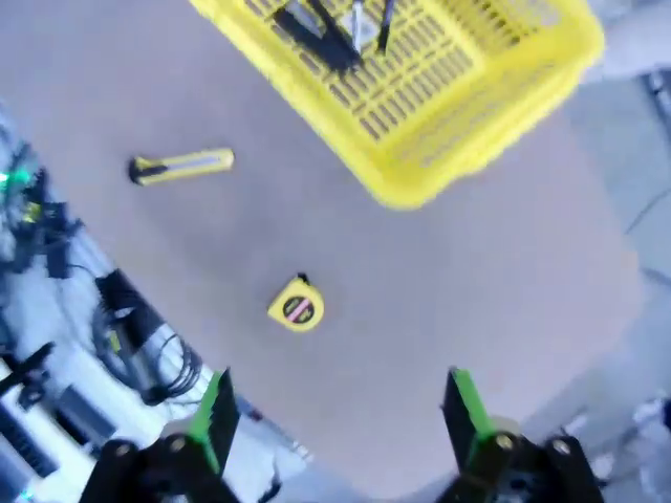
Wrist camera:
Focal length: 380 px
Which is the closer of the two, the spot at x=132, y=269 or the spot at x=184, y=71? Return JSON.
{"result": "spot at x=184, y=71"}

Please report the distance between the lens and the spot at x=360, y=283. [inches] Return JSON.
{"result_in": 18.7}

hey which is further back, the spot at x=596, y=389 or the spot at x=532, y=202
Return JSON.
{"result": "spot at x=596, y=389"}

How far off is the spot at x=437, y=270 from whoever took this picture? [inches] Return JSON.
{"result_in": 18.6}

